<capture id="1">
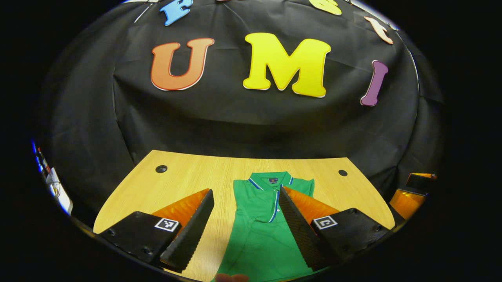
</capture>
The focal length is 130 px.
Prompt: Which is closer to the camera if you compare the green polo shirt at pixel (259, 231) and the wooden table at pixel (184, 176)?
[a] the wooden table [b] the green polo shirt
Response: [b] the green polo shirt

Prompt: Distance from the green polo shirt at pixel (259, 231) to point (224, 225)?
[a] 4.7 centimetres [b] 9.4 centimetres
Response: [b] 9.4 centimetres

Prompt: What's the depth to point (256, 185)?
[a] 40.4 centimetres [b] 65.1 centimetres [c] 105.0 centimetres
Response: [a] 40.4 centimetres

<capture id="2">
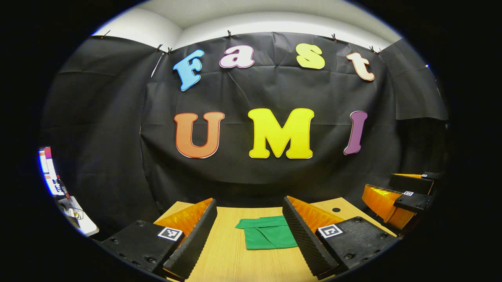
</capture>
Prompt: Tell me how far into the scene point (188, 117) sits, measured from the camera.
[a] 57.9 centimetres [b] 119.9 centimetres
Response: [a] 57.9 centimetres

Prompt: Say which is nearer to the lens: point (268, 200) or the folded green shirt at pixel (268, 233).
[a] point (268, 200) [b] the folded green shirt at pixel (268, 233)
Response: [b] the folded green shirt at pixel (268, 233)

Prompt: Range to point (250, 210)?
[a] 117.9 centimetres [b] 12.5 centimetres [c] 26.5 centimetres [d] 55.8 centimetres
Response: [d] 55.8 centimetres

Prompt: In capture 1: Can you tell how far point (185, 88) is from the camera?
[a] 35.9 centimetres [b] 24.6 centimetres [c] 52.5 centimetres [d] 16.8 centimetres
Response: [a] 35.9 centimetres

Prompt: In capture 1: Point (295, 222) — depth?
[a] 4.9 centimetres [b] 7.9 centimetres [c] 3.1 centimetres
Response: [b] 7.9 centimetres

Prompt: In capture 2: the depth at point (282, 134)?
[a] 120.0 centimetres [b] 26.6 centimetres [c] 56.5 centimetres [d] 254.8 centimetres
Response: [c] 56.5 centimetres

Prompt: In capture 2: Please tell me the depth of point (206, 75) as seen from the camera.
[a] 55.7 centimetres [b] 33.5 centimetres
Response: [a] 55.7 centimetres

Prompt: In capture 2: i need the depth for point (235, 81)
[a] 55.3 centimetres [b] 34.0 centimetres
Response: [a] 55.3 centimetres

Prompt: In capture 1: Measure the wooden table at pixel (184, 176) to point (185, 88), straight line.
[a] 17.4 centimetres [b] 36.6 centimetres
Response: [b] 36.6 centimetres

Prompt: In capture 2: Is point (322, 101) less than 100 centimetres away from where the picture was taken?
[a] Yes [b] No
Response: [a] Yes

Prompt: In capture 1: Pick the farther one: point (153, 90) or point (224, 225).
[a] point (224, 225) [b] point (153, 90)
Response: [b] point (153, 90)

